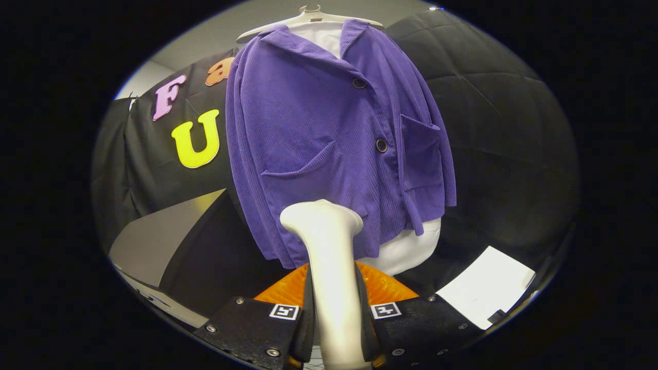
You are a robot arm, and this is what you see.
[request] Can you tell how far the hanging jacket at <329, 144> is from the camera?
[reply] Approx. 245 millimeters
[request] Judging from the image, how far is the hanging jacket at <329, 144> from the steamer at <329, 267>?
[reply] Approx. 197 millimeters
[request] What's the distance from my viewpoint to the steamer at <329, 267>?
[reply] Approx. 115 millimeters
